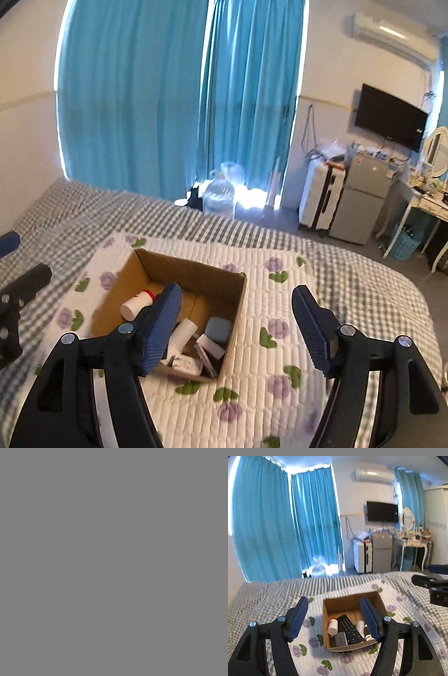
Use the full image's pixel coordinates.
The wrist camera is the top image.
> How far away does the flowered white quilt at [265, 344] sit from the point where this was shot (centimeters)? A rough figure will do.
34cm.
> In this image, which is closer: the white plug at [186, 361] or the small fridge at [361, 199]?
The white plug.
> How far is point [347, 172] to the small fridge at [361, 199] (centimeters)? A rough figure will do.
27cm.
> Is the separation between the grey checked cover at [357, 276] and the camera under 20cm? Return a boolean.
False
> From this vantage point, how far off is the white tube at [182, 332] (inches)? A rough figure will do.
14in.
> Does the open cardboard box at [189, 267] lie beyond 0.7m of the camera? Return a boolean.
False
